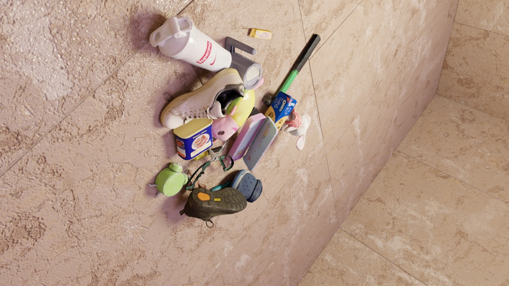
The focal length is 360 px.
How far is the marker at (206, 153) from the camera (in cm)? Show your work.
Opposite edges: (193, 159), (222, 147)
Real span across the line of sight ≈ 10.0 cm
Span in pixels = sqrt((222 - 193)^2 + (159 - 147)^2) = 31 px
Depth = focal length * real span / span in pixels = 360 * 10.0 / 31 = 116.1 cm
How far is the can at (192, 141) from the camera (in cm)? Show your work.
Opposite edges: (195, 118), (195, 159)
Real span across the line of sight ≈ 11.8 cm
Span in pixels = 159 - 118 = 41 px
Depth = focal length * real span / span in pixels = 360 * 11.8 / 41 = 103.6 cm
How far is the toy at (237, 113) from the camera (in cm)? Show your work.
Opposite edges: (263, 81), (212, 134)
Real span across the line of sight ≈ 22.5 cm
Span in pixels = sqrt((263 - 212)^2 + (134 - 81)^2) = 74 px
Depth = focal length * real span / span in pixels = 360 * 22.5 / 74 = 109.5 cm
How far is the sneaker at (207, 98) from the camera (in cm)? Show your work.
Opposite edges: (163, 126), (241, 78)
Real span across the line of sight ≈ 23.8 cm
Span in pixels = sqrt((241 - 163)^2 + (126 - 78)^2) = 92 px
Depth = focal length * real span / span in pixels = 360 * 23.8 / 92 = 93.1 cm
